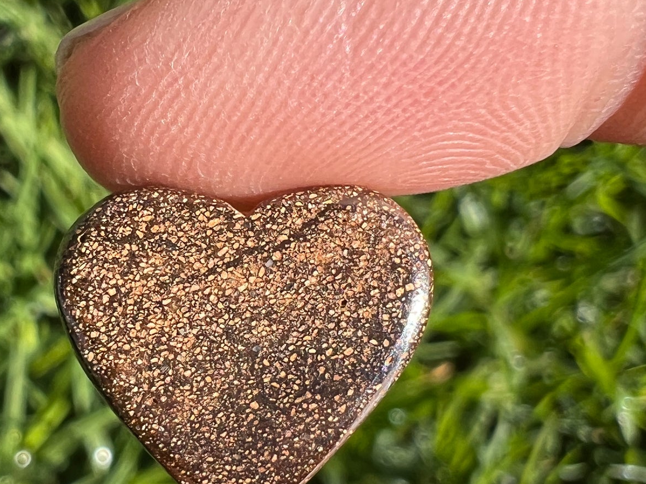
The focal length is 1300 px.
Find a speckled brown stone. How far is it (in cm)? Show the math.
Location: (244, 330)
Edges: (72, 339), (425, 318)
Apparent size = sqrt((425 - 72)^2 + (339 - 318)^2) = 354 px
Real size ≈ 2.0 cm
Depth = focal length * real size / apparent size = 1300 * 2.0 / 354 = 7.3 cm
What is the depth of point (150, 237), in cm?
7.4
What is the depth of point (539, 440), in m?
0.100
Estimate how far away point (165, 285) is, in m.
0.073
